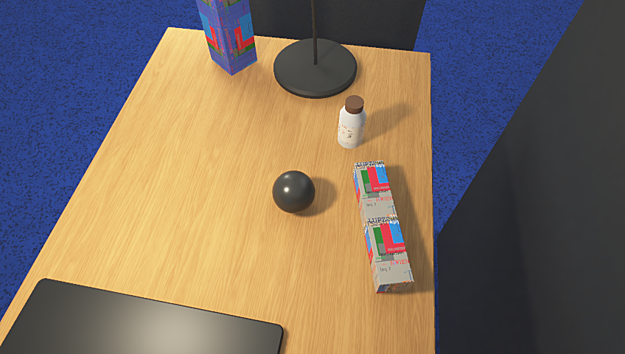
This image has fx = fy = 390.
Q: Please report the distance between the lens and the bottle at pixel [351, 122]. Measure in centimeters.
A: 63.8
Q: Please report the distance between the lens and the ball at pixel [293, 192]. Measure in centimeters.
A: 57.1
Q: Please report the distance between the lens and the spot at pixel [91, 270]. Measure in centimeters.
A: 57.1
